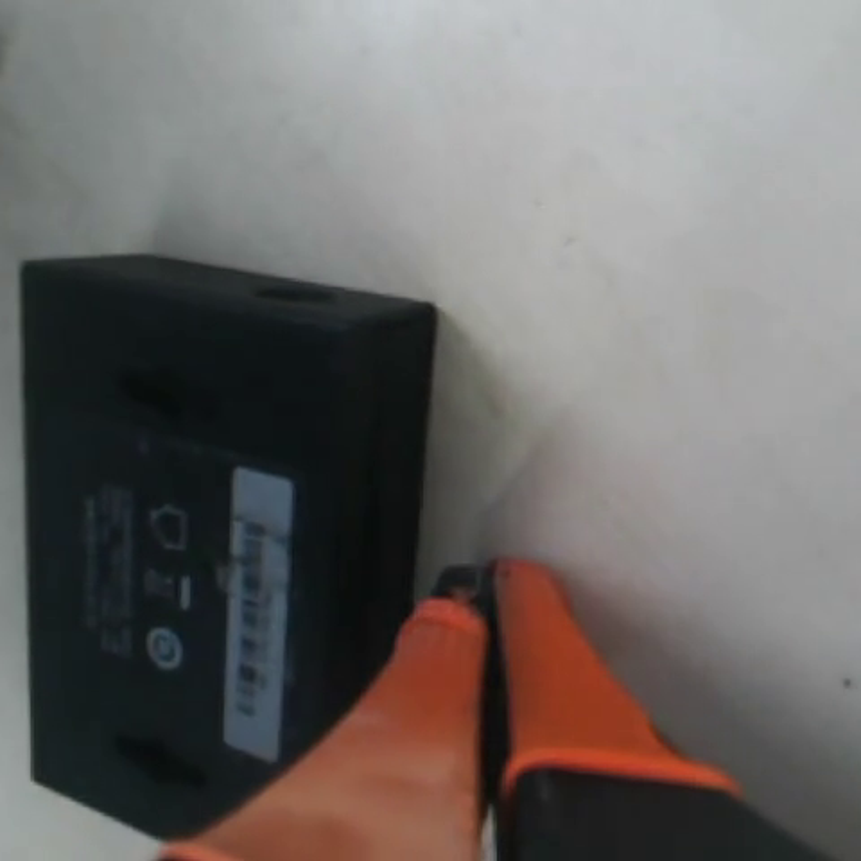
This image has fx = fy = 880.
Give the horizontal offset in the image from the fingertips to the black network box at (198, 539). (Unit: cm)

The left/right displacement of the black network box at (198, 539) relative to the tool tip is 3.7cm to the left.

